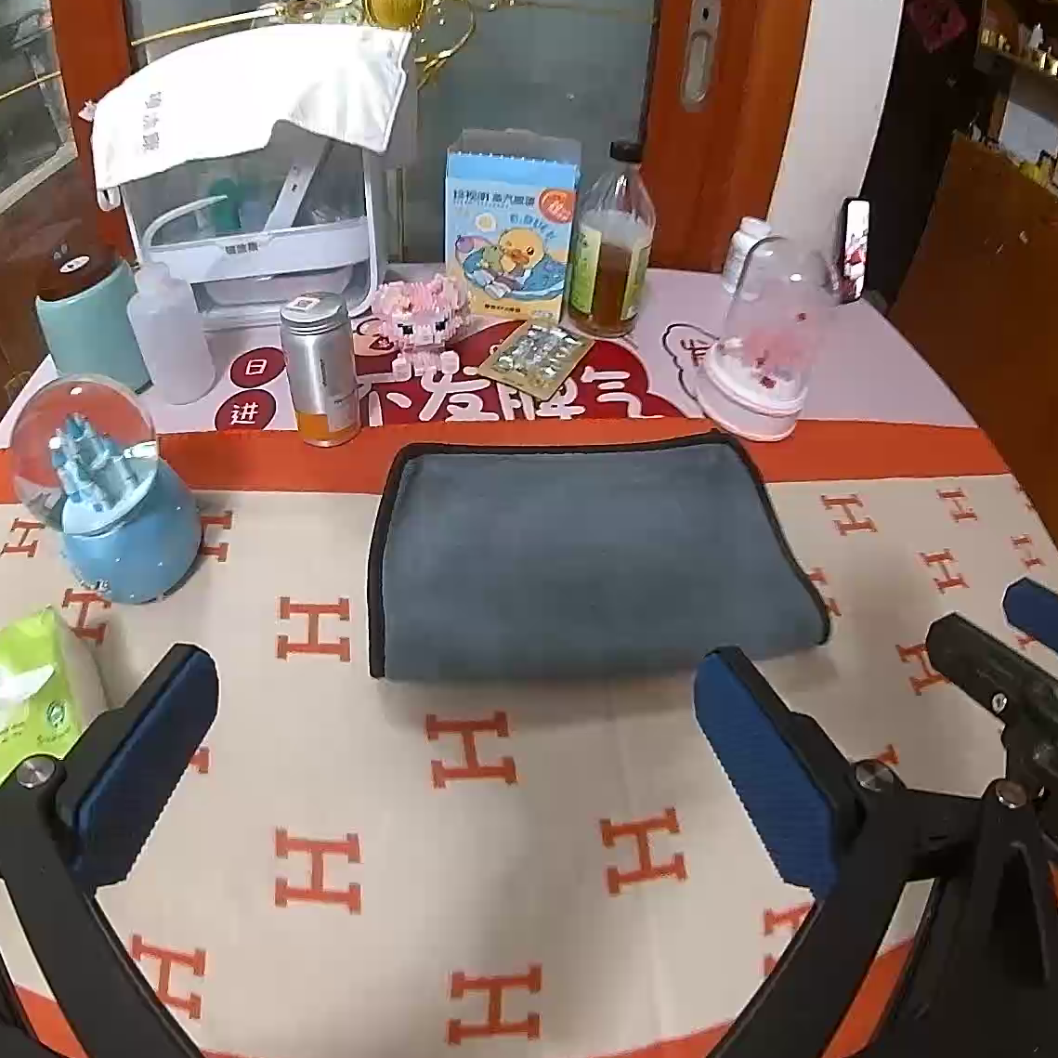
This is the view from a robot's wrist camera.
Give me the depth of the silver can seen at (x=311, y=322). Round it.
37 centimeters
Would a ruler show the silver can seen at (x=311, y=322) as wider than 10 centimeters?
no
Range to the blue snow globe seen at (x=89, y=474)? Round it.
30 centimeters
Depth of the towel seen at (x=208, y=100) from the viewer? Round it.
37 centimeters
